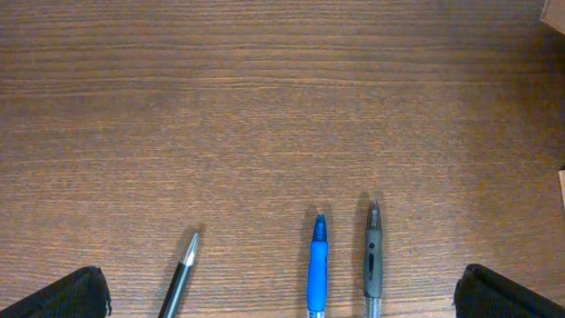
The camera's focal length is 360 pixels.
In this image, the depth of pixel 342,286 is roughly 22 cm.
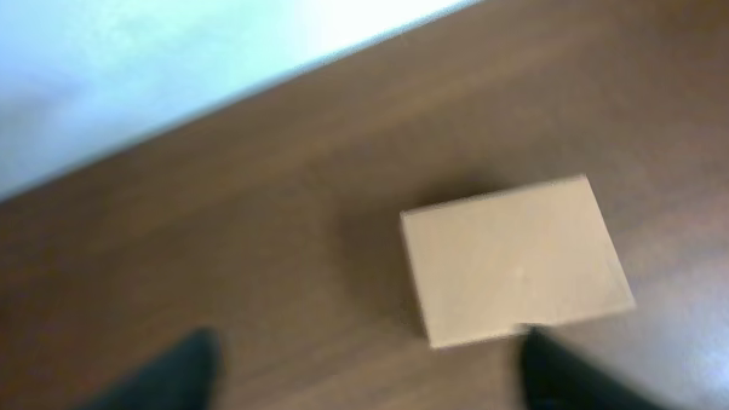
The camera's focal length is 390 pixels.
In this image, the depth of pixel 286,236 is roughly 52 cm.
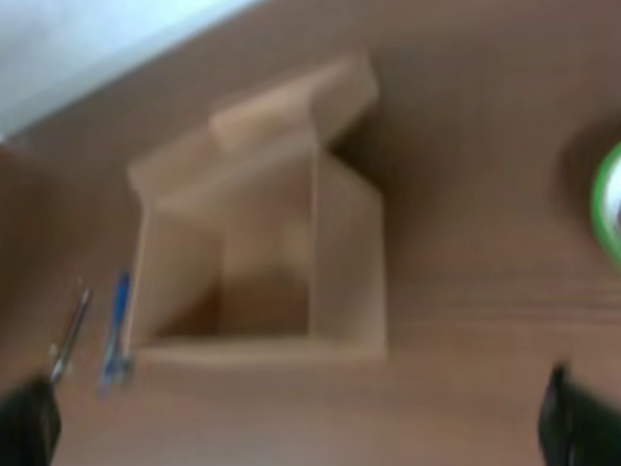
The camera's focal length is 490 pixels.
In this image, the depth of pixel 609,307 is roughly 31 cm.
